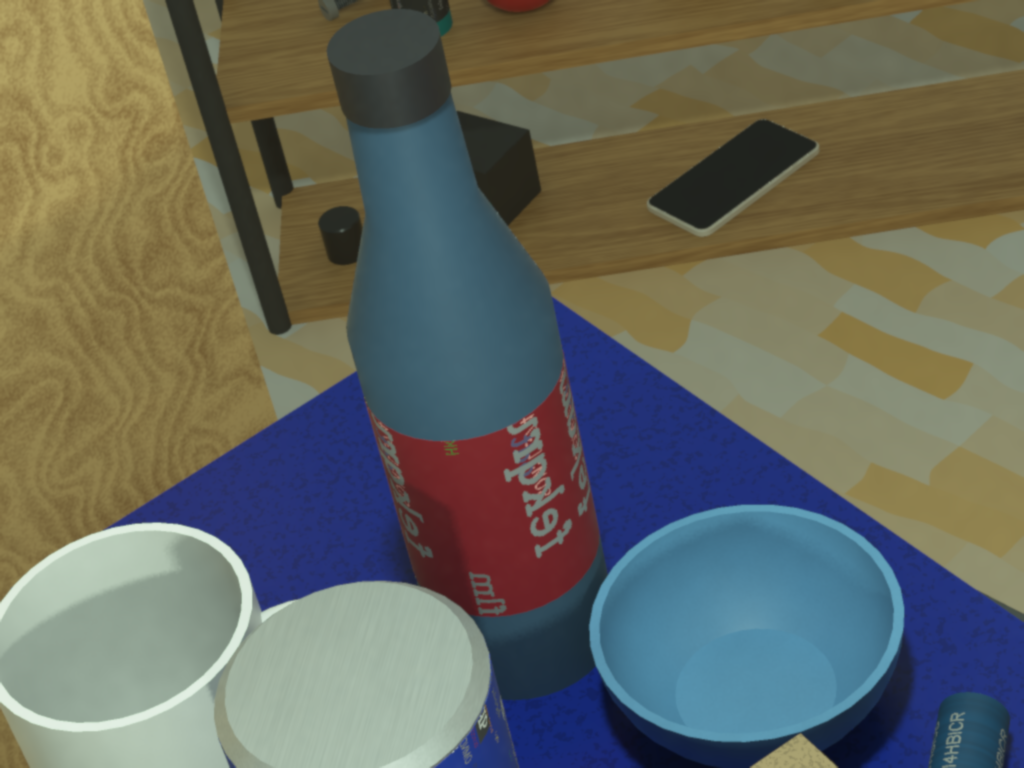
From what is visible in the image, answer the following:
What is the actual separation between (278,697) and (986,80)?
5.381 ft

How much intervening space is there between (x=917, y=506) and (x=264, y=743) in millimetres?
1226

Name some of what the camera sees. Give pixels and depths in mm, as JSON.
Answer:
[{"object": "bowl", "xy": [747, 632], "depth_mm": 720}, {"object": "mug", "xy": [124, 648], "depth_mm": 710}]

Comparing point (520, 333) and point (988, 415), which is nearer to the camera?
point (520, 333)

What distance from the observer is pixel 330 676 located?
1.944ft

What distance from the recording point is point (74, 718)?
70.6 centimetres

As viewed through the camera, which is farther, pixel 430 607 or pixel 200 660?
pixel 200 660

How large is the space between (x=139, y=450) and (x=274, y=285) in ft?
3.246

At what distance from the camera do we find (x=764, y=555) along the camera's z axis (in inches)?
28.30

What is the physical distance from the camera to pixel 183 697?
2.057 ft

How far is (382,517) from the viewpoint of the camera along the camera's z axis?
0.792m

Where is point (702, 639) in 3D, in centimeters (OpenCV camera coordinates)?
(6.0, 8.1, 71.9)

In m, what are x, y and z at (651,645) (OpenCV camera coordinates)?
(0.044, 0.082, 0.711)

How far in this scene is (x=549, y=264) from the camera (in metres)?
2.014

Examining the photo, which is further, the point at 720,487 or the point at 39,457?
the point at 39,457

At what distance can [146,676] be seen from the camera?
0.720 meters

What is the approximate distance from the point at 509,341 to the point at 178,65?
5.980 ft

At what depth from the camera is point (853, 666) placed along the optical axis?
696 mm
